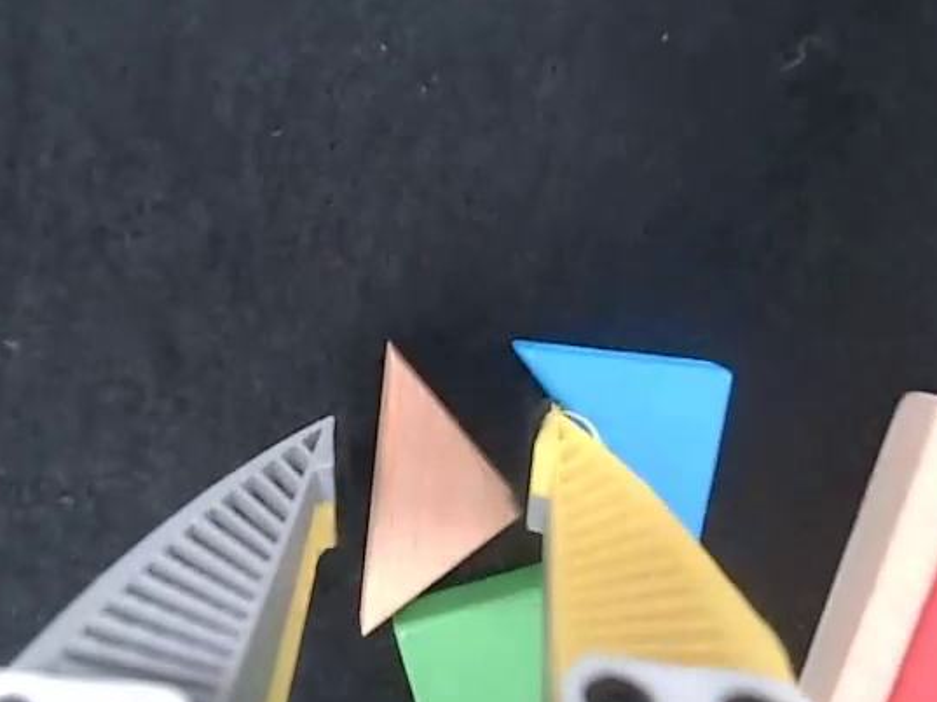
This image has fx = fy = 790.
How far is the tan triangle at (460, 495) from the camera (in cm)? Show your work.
Real span: about 2.2 cm
Endpoints: (373, 487), (515, 501)
Span in pixels = sqrt((515 - 373)^2 + (501 - 487)^2) = 143 px
Depth = focal length * real span / span in pixels = 790 * 2.2 / 143 = 12.2 cm
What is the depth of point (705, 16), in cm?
11.5
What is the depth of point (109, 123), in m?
0.116
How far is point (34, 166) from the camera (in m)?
0.117
